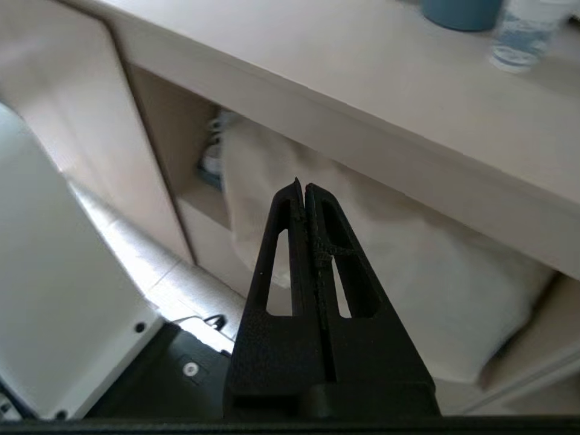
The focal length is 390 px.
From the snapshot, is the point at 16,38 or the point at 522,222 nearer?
the point at 522,222

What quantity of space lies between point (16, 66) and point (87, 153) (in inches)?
11.03

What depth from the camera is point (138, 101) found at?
2.476 feet

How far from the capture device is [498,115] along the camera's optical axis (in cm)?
43.5

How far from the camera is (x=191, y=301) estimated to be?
125.4 cm

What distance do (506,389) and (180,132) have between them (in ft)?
2.664

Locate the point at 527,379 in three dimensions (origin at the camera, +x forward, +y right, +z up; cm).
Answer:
(62.0, 36.5, -25.0)

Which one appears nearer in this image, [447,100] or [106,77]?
[447,100]

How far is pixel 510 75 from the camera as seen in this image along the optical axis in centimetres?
48.0

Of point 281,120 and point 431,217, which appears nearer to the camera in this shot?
point 281,120

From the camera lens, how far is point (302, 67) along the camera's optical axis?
1.596ft

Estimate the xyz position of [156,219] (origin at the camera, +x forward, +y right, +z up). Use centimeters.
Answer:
(117.3, -40.2, -0.4)

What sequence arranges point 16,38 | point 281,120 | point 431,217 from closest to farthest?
point 281,120
point 431,217
point 16,38

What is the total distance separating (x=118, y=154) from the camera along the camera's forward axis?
3.229 ft

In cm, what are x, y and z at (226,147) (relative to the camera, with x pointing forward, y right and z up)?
(89.2, -14.4, 16.0)

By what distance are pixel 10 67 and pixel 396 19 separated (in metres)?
1.068

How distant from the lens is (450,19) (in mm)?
534

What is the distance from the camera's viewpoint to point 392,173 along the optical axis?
48.4 centimetres

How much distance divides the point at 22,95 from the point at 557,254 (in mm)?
1399

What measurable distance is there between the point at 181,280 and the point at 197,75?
855mm

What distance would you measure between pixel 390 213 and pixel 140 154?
568mm

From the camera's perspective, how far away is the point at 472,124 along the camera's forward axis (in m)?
0.427

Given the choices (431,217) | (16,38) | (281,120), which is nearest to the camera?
(281,120)
